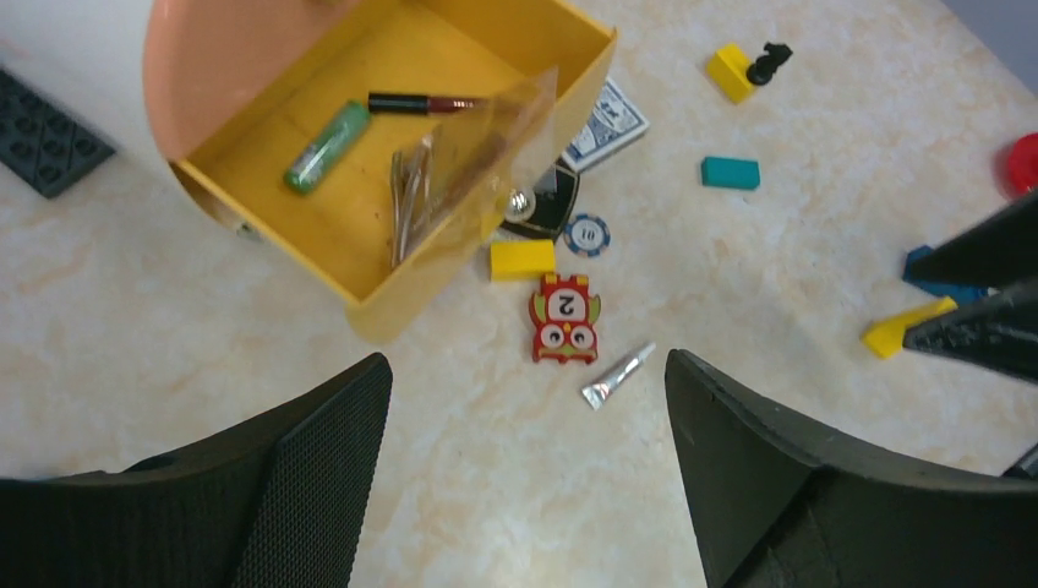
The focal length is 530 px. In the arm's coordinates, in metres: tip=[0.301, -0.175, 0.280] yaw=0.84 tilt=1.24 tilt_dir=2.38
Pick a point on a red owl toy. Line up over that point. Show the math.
Red owl toy: at (563, 306)
Spot straight below the gripper: (494, 446)
Error right in the picture ≈ 0.050 m
Error up in the picture ≈ 0.104 m
Picture right, in the arm's axes = (cos(yaw), sin(yaw)) = (cos(0.84), sin(0.84)) = (0.667, 0.745)
Picture up, in the arm's axes = (-sin(yaw), cos(yaw)) = (-0.745, 0.667)
Move = error right · picture right + error up · picture up = 0.050 · (0.667, 0.745) + 0.104 · (-0.745, 0.667) = (-0.044, 0.107) m
Goal = tip + move = (0.301, -0.175) + (-0.044, 0.107) = (0.257, -0.068) m
Distance to move = √((-0.044)² + 0.107²) = 0.116 m
Already lined up (within 0.02 m)? 0.116 ≥ 0.02, so no
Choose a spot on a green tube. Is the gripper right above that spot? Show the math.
Green tube: at (351, 121)
Spot straight below the gripper: (494, 446)
Error right in the picture ≈ -0.101 m
Error up in the picture ≈ 0.189 m
Picture right, in the arm's axes = (cos(yaw), sin(yaw)) = (cos(0.84), sin(0.84)) = (0.667, 0.745)
Picture up, in the arm's axes = (-sin(yaw), cos(yaw)) = (-0.745, 0.667)
Move = error right · picture right + error up · picture up = -0.101 · (0.667, 0.745) + 0.189 · (-0.745, 0.667) = (-0.208, 0.051) m
Goal = tip + move = (0.301, -0.175) + (-0.208, 0.051) = (0.093, -0.124) m
Distance to move = √((-0.208)² + 0.051²) = 0.214 m
Lined up (within 0.02 m)? 0.214 ≥ 0.02, so no
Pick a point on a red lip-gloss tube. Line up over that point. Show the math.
Red lip-gloss tube: at (383, 103)
Spot straight below the gripper: (494, 446)
Error right in the picture ≈ -0.083 m
Error up in the picture ≈ 0.206 m
Picture right, in the arm's axes = (cos(yaw), sin(yaw)) = (cos(0.84), sin(0.84)) = (0.667, 0.745)
Picture up, in the arm's axes = (-sin(yaw), cos(yaw)) = (-0.745, 0.667)
Move = error right · picture right + error up · picture up = -0.083 · (0.667, 0.745) + 0.206 · (-0.745, 0.667) = (-0.209, 0.076) m
Goal = tip + move = (0.301, -0.175) + (-0.209, 0.076) = (0.092, -0.099) m
Distance to move = √((-0.209)² + 0.076²) = 0.222 m
Already lined up (within 0.02 m)? 0.222 ≥ 0.02, so no
